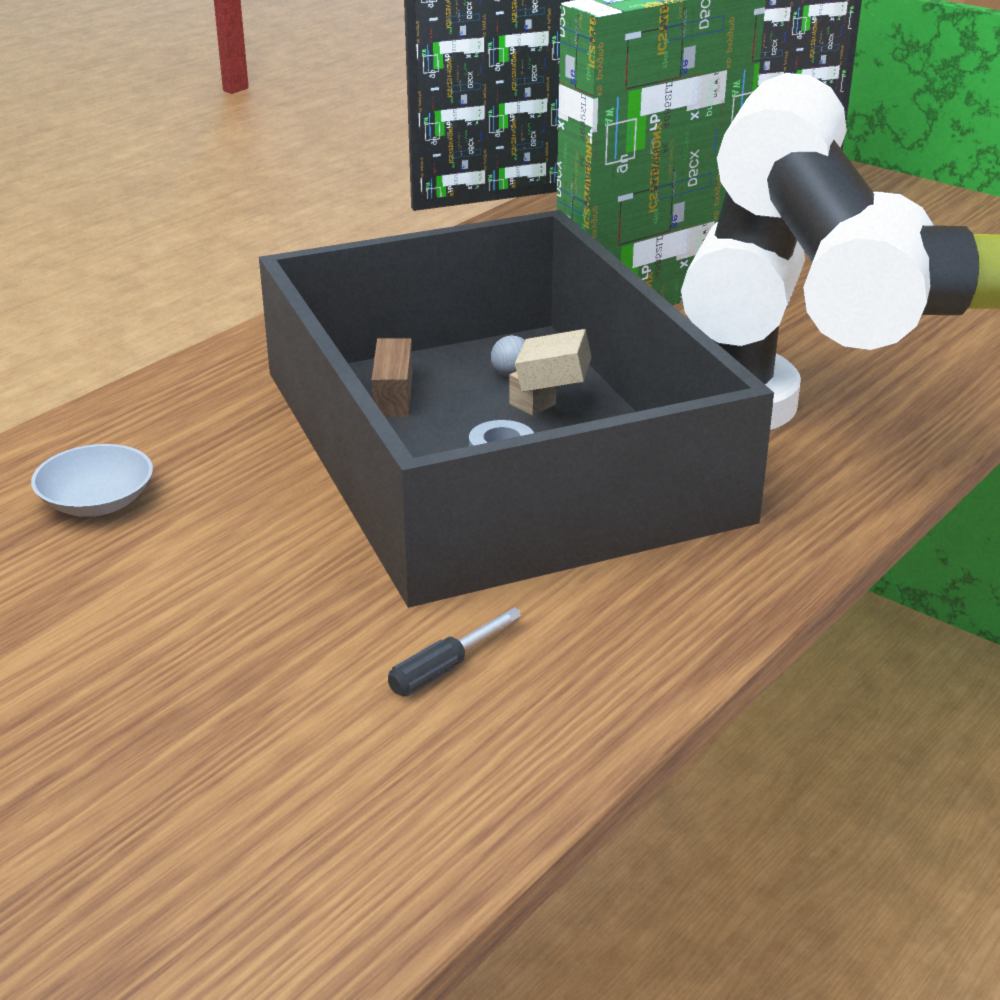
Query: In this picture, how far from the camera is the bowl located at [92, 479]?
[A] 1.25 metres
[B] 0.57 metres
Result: [A] 1.25 metres
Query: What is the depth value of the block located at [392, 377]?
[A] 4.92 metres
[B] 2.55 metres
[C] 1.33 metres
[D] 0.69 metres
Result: [C] 1.33 metres
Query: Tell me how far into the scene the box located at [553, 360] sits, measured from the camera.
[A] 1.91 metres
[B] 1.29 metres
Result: [B] 1.29 metres
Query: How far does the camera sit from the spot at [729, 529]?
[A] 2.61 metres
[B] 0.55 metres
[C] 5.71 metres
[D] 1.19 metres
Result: [D] 1.19 metres
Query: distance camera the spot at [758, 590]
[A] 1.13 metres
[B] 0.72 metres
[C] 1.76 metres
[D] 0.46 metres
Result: [A] 1.13 metres
